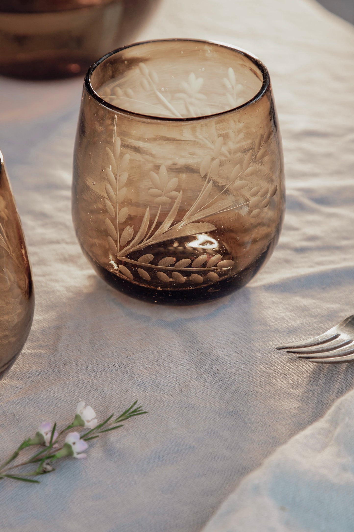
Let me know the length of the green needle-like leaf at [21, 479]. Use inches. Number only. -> 0.5
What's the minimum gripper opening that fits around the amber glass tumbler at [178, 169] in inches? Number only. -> 3.4
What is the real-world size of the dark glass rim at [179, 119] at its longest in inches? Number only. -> 2.9
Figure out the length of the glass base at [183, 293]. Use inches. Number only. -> 2.5
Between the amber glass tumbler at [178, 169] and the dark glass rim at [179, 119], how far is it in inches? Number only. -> 0.9
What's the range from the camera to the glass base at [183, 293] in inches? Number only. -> 14.0
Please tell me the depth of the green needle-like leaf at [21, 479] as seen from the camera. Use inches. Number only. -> 11.5
